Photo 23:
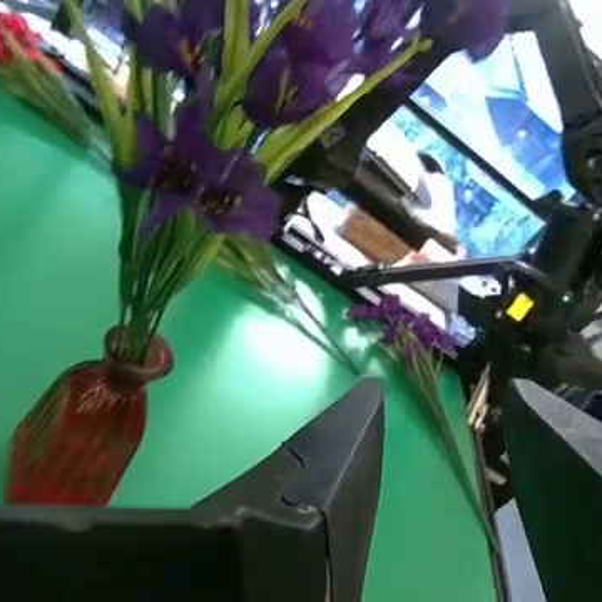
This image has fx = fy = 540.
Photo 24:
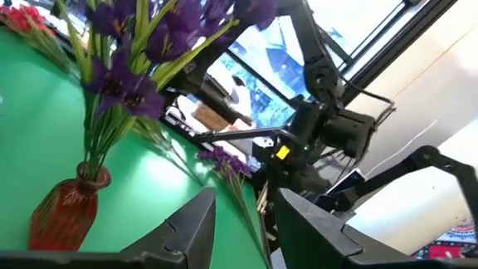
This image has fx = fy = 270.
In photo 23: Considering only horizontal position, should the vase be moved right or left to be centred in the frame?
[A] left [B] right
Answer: B
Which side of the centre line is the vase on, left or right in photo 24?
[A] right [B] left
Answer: B
